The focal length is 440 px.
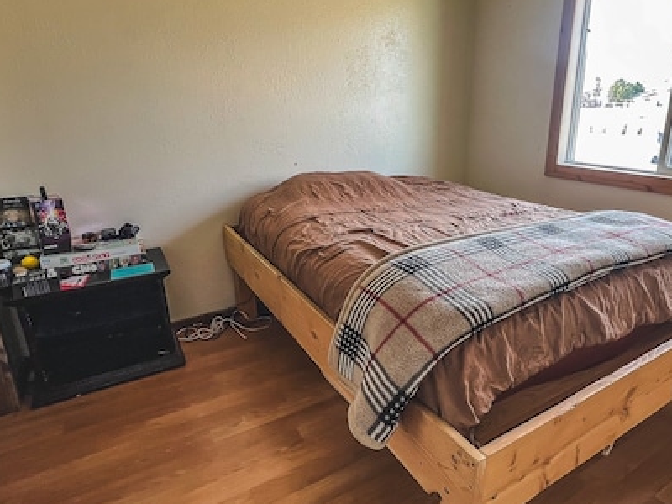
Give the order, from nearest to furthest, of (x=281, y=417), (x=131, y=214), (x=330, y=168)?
(x=281, y=417) → (x=131, y=214) → (x=330, y=168)

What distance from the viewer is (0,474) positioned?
5.41 feet

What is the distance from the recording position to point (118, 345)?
2188 millimetres

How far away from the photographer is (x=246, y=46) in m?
2.33

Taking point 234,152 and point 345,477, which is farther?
point 234,152

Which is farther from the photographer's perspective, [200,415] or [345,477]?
[200,415]

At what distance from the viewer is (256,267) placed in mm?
2125

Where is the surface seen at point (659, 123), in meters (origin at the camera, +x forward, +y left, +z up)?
(2.09, -1.68, 0.67)

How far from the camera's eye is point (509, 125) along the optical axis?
2831 millimetres

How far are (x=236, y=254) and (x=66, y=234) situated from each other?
0.78 meters

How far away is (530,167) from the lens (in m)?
2.75

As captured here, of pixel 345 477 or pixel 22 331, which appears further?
pixel 22 331

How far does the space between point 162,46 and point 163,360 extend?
153 centimetres

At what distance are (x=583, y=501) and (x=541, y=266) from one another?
0.82m

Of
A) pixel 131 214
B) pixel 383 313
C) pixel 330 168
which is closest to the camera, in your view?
pixel 383 313

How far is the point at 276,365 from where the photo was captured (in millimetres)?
2194

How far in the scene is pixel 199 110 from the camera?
7.60ft

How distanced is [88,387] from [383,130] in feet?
7.04

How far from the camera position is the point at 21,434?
6.04 ft

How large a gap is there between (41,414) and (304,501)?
4.03 feet

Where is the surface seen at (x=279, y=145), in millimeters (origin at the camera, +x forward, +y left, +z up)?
(2562, 315, 630)

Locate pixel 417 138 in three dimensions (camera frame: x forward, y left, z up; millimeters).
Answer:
(3006, -590, 806)

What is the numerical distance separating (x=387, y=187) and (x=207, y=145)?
40.3 inches
